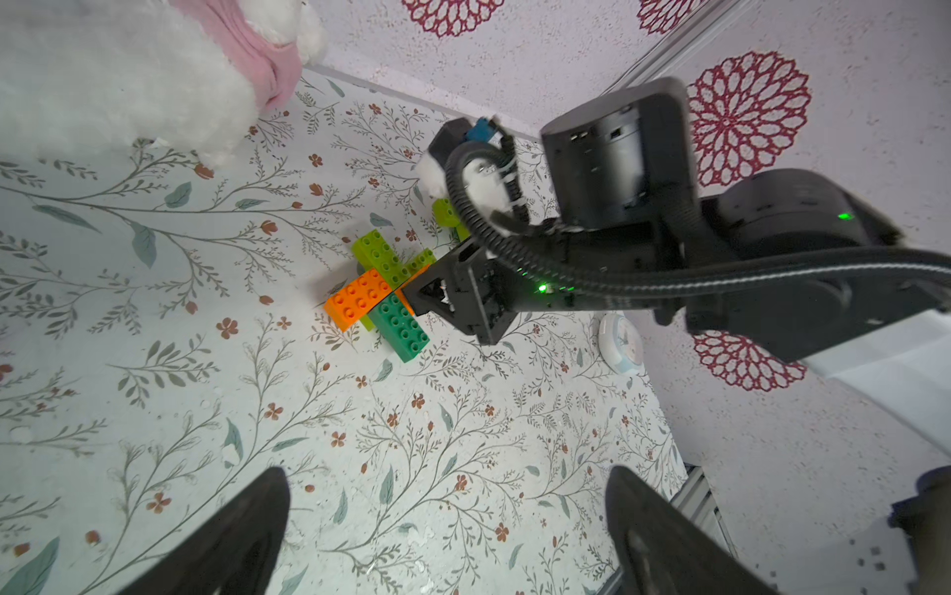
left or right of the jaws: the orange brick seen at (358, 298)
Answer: left
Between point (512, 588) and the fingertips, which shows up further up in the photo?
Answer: the fingertips
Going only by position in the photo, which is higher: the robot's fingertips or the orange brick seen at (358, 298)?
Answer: the orange brick seen at (358, 298)
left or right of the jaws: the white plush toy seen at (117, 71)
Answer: left
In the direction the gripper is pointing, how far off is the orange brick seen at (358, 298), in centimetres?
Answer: 23.4
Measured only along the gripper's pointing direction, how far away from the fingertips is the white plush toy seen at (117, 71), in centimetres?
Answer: 18.5
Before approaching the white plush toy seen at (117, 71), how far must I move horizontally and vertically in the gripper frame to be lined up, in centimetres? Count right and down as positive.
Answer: [-21.2, -11.2]
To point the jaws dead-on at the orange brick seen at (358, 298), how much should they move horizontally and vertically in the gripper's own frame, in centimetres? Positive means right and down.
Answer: [-9.4, 6.6]
